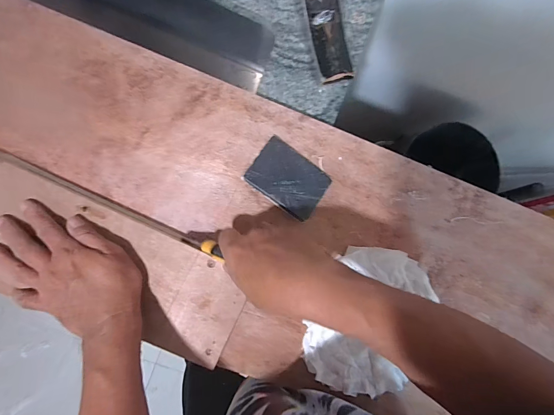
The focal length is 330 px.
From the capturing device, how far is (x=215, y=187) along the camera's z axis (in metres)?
0.40

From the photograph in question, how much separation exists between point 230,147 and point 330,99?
0.15 m

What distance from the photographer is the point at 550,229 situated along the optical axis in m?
0.45

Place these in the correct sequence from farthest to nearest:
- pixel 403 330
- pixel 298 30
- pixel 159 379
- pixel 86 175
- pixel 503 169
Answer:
pixel 159 379 → pixel 503 169 → pixel 298 30 → pixel 86 175 → pixel 403 330

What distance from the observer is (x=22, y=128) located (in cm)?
38.2

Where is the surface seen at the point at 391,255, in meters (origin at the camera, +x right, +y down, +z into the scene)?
(0.145, 0.060, 0.412)

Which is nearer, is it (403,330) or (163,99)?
(403,330)

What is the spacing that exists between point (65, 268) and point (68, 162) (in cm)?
13.1

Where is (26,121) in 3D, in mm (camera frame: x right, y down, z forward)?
(-295, -101, 384)

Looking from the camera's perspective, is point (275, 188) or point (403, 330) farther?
point (275, 188)

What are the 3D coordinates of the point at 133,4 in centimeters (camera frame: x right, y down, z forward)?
(-25.7, -36.4, 58.2)

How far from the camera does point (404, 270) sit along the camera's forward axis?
1.357 ft

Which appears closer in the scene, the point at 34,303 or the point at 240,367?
the point at 34,303

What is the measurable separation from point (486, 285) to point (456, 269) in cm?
4.7

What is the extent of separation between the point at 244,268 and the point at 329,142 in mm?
203

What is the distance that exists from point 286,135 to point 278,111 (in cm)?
3.3

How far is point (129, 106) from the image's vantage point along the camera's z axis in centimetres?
38.9

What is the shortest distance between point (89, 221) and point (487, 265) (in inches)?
19.63

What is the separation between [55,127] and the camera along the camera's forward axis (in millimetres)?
387

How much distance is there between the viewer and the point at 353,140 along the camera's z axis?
1.374 ft

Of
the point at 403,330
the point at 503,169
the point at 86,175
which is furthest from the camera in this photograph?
the point at 503,169

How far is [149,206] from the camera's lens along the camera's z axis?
0.39 m

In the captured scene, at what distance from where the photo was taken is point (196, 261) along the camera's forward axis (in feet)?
1.24
